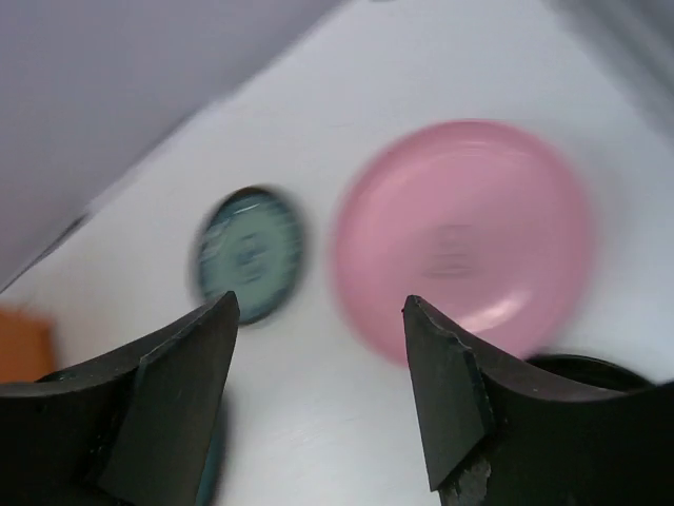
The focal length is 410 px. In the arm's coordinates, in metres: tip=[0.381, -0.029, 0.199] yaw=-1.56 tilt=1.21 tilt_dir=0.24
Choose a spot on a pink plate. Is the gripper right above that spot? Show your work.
Pink plate: pixel (467, 218)
Spot straight below the gripper: (459, 337)
Gap right in the image ≈ 0.012 m
Gap up in the image ≈ 0.090 m
Image right, in the arm's axes = (cos(yaw), sin(yaw)) = (cos(-1.56), sin(-1.56)) = (0.011, -1.000)
Image up, in the arm's axes = (-sin(yaw), cos(yaw)) = (1.000, 0.011)
Move = gap right × image right + gap up × image up = 0.012 × (0.011, -1.000) + 0.090 × (1.000, 0.011) = (0.090, -0.011) m
Target = tip + move = (0.381, -0.029) + (0.090, -0.011) = (0.471, -0.040) m
Distance to move = √(0.090² + (-0.011)²) = 0.091 m
Lined up (within 0.02 m)? 0.091 ≥ 0.02, so no
